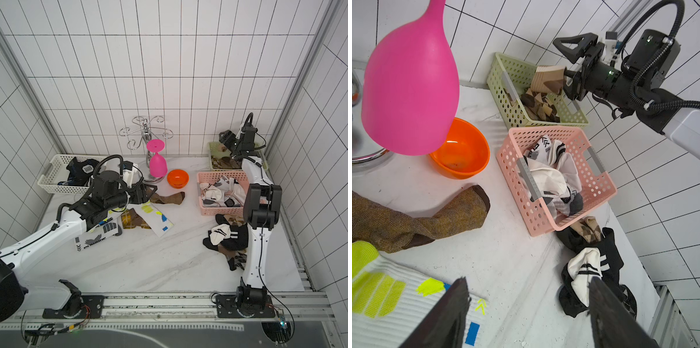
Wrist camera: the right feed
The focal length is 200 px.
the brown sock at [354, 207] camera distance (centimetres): 22.8
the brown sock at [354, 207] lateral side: left
